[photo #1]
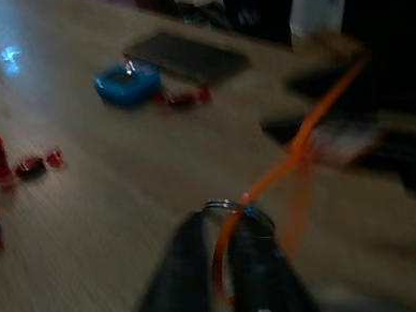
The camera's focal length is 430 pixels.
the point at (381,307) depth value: 26cm
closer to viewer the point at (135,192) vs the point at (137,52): the point at (135,192)
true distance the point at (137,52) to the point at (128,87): 13cm
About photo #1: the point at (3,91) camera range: 61cm
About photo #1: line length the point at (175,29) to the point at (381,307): 53cm
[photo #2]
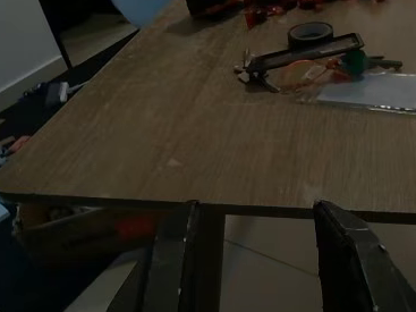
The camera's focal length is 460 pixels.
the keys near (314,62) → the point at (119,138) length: 18cm
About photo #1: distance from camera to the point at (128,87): 52cm
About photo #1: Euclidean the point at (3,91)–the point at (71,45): 14cm
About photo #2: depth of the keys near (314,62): 41cm
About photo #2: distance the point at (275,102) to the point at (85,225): 87cm
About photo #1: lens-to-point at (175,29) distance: 68cm
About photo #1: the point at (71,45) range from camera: 70cm
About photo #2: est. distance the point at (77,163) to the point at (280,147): 16cm
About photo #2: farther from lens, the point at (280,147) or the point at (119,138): the point at (119,138)
